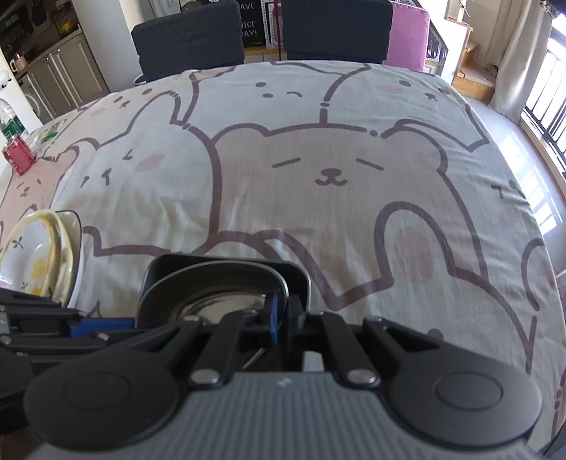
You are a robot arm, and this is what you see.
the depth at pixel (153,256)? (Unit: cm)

approximately 26.2 cm

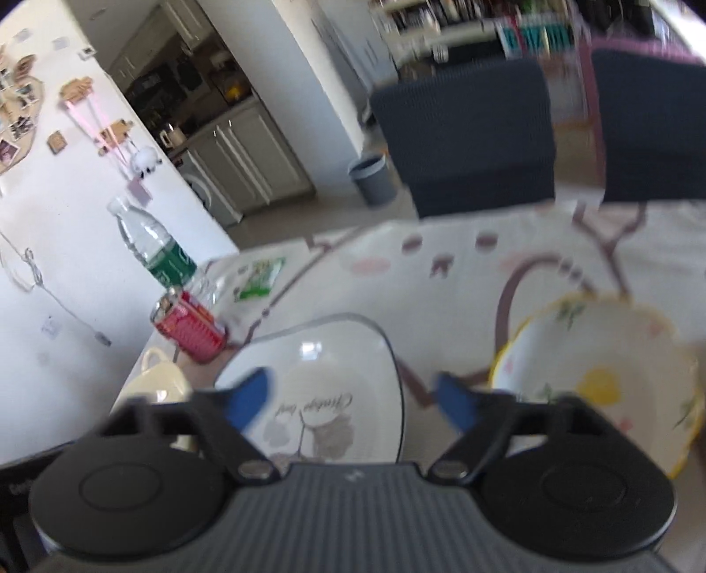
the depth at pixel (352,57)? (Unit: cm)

approximately 181.3 cm

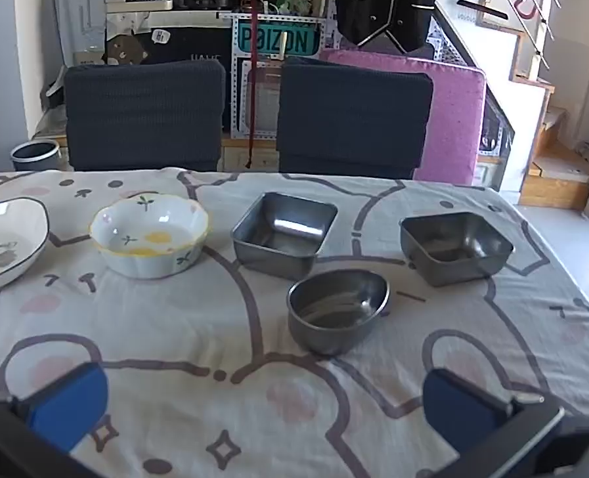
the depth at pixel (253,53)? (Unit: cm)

approximately 210.4 cm

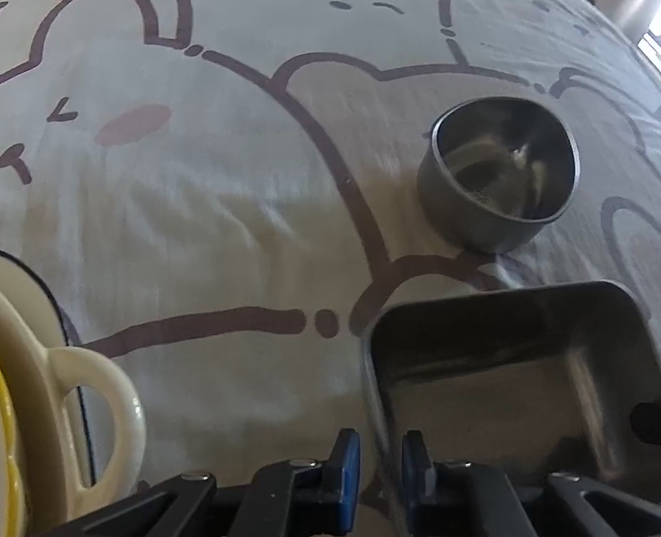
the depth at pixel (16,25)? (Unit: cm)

approximately 32.0 cm

